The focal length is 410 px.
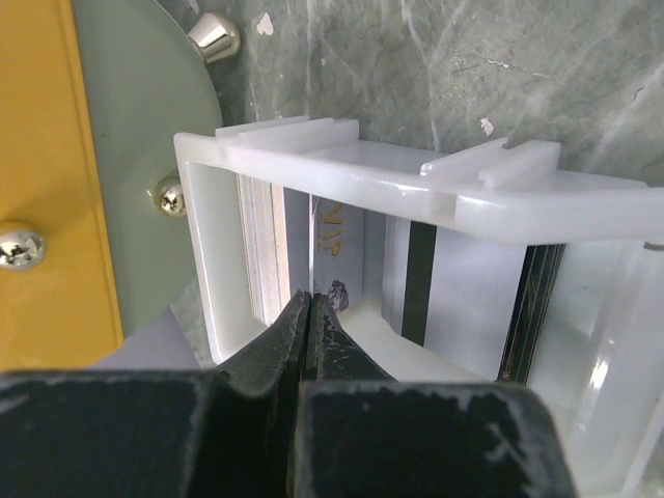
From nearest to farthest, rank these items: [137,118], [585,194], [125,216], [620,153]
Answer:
[585,194] < [620,153] < [137,118] < [125,216]

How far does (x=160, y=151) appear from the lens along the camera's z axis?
212mm

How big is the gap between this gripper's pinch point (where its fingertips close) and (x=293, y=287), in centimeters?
4.2

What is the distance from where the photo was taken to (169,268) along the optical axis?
26.1 centimetres

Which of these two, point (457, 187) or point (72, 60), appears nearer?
point (457, 187)

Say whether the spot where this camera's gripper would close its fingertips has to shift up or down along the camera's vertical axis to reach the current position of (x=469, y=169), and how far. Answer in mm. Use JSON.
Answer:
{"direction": "up", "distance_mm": 39}

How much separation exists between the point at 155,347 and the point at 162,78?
0.345 m

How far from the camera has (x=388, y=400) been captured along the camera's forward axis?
0.033m

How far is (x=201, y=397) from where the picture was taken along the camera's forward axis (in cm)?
3.4

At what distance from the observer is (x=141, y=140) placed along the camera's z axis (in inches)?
7.90

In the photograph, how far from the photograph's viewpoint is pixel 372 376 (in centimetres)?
7.6

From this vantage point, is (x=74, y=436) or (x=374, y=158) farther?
(x=374, y=158)

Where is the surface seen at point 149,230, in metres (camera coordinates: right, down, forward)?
(-0.104, -0.012, 0.232)

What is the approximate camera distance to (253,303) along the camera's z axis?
208 mm

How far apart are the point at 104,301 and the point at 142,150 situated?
0.305ft

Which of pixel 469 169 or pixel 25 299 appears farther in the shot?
pixel 25 299

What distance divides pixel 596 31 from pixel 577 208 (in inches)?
3.17

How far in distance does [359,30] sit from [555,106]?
0.301ft

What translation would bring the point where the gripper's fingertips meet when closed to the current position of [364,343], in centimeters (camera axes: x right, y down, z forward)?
(1.6, 2.8, 5.9)

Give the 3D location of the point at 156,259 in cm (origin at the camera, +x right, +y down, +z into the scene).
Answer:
(-10.7, 0.5, 24.8)

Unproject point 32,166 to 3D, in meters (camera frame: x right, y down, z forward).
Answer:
(-0.125, -0.036, 0.169)

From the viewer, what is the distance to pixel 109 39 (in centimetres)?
16.8

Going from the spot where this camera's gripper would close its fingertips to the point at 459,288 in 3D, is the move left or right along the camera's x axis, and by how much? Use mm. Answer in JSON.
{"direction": "right", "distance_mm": 52}

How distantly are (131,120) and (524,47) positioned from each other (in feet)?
0.560

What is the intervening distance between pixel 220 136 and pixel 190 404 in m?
0.133

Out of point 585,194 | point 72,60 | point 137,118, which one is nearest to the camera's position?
point 585,194

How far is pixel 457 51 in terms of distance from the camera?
156 mm
